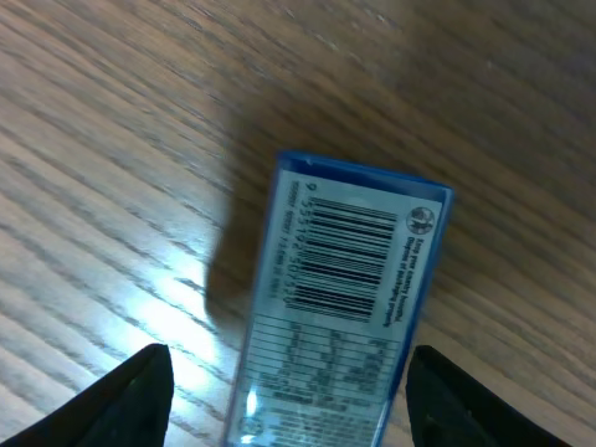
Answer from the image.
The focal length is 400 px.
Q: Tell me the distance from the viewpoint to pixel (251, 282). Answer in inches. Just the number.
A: 4.5
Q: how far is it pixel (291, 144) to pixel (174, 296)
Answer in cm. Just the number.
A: 5.5
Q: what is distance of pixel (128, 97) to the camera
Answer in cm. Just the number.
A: 10.5
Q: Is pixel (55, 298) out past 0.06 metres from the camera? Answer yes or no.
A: yes
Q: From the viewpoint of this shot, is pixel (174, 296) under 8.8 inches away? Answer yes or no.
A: yes
